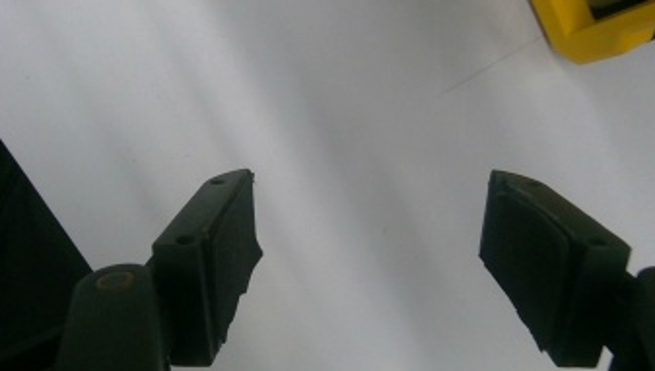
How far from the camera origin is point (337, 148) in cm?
22.9

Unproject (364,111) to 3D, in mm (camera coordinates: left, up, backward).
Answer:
(-20, 40, -228)

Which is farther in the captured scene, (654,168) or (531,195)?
(654,168)

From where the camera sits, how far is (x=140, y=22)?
0.702ft

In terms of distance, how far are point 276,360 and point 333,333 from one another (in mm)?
36

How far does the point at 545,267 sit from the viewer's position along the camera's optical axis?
3.18 inches

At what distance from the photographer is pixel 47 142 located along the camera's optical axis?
218 millimetres

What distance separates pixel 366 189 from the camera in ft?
0.766

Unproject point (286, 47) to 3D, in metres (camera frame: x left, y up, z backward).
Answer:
(0.021, 0.072, -0.220)

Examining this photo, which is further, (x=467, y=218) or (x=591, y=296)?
(x=467, y=218)

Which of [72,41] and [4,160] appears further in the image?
[4,160]

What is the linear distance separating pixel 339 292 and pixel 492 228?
0.150 m

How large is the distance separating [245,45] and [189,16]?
1.23 inches

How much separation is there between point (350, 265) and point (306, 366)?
0.066 m

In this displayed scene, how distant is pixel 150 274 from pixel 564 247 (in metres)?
0.073

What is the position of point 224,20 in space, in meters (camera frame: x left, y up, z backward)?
(0.052, 0.084, -0.216)

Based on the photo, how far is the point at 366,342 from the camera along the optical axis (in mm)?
246

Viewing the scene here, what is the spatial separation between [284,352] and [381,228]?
0.091m

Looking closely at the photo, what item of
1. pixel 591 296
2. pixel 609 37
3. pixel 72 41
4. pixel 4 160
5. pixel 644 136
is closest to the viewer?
pixel 591 296

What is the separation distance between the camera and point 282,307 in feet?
0.784

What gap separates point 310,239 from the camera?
0.235 m

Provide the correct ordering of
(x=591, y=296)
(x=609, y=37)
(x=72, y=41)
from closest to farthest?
(x=591, y=296)
(x=609, y=37)
(x=72, y=41)

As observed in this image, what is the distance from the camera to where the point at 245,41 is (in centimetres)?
21.9
